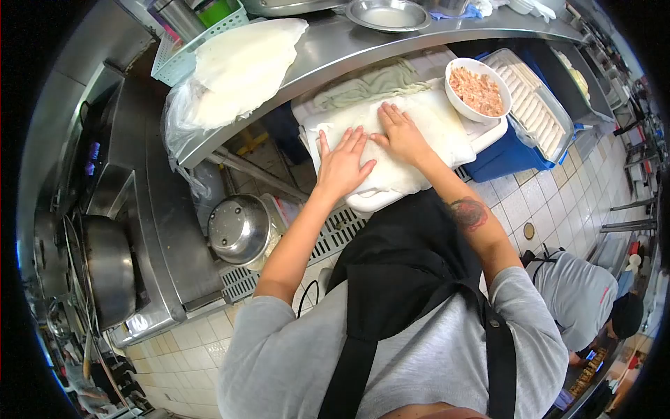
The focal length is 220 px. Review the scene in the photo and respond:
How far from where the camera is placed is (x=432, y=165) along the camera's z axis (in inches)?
14.80

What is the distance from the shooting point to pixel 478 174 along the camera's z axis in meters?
1.021

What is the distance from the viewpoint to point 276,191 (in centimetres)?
108.6

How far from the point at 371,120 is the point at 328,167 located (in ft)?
0.523

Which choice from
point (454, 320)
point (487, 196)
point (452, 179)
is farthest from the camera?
point (487, 196)

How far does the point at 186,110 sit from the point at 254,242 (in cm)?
44.3

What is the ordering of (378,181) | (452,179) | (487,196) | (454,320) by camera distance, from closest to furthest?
(454,320)
(452,179)
(378,181)
(487,196)

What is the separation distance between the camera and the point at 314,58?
0.436m

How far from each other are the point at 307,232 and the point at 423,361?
0.939 feet

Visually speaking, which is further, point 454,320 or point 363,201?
point 363,201

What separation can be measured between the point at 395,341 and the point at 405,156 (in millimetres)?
330

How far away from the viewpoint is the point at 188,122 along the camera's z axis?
0.930 ft

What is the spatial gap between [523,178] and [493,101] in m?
1.087

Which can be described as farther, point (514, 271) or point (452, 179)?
point (452, 179)

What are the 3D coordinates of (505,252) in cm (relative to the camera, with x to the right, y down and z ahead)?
(26.4, 5.3, 28.3)

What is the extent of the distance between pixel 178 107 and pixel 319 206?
332 mm

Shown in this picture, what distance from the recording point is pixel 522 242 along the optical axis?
1045 mm

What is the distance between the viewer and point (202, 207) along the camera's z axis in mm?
889

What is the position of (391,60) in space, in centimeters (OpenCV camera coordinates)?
(11.8, -42.1, 44.6)

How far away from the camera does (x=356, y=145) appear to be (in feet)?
1.384

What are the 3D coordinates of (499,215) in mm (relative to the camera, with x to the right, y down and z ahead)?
(955, -30, 1103)

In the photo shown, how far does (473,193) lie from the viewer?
13.42 inches

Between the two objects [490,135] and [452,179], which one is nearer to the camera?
[452,179]
